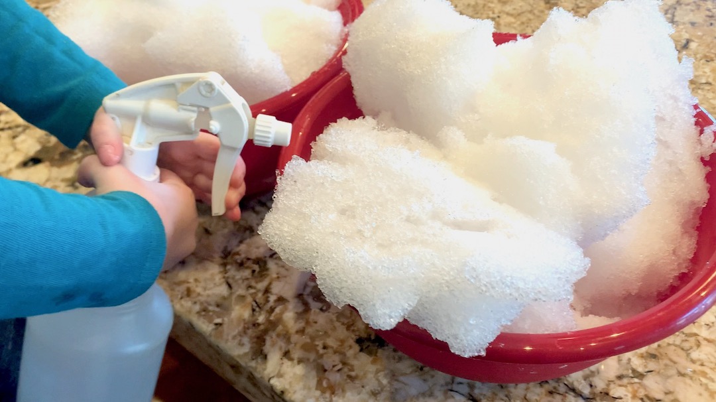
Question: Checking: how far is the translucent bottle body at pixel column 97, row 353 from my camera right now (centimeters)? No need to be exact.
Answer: roughly 44cm

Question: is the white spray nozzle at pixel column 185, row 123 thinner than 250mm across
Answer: yep

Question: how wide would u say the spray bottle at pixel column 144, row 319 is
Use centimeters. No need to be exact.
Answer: roughly 8cm

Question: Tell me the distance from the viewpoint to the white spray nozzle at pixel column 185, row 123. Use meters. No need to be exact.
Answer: roughly 0.40m

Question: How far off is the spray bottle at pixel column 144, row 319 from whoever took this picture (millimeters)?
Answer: roughly 442mm

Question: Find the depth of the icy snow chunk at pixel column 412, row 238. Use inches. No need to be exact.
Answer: roughly 14in

